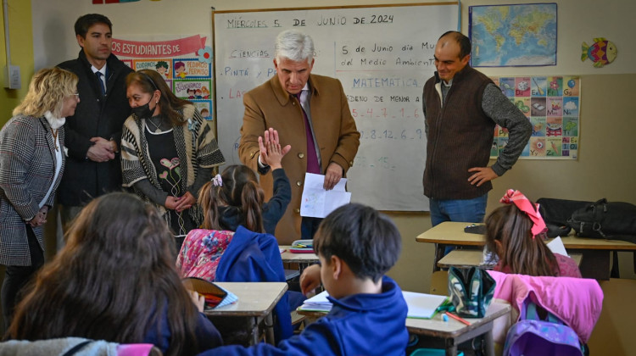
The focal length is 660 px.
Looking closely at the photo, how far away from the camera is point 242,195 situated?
2723 millimetres

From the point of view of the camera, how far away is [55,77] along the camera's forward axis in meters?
3.69

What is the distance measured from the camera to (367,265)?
165cm

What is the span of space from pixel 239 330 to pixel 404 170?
2767 mm

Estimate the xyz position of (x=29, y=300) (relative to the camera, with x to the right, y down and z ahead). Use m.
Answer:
(-0.67, 0.28, 1.52)

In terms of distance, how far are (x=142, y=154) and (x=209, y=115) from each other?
1036mm

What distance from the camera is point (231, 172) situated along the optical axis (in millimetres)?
2773

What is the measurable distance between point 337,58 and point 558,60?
1.53 meters

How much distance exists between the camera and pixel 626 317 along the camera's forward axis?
123 inches

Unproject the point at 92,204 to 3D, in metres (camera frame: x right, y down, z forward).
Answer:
(-0.54, 0.06, 1.57)

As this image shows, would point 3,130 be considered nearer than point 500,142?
Yes

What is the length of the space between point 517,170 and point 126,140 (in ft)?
8.73

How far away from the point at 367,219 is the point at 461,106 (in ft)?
7.79

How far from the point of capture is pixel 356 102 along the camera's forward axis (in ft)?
15.7

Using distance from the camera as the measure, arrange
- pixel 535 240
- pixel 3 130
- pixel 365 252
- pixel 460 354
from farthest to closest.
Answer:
pixel 3 130, pixel 535 240, pixel 460 354, pixel 365 252

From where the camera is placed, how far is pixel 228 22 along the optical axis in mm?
4879

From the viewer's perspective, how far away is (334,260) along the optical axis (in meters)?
1.68

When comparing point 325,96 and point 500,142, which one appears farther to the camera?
point 500,142

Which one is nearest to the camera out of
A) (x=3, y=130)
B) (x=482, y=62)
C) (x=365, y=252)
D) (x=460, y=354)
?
(x=365, y=252)

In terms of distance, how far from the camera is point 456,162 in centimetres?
392

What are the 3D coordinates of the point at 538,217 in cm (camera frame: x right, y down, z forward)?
(85, 15, 253)

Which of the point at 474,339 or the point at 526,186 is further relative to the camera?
the point at 526,186

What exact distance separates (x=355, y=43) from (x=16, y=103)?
2.38 m
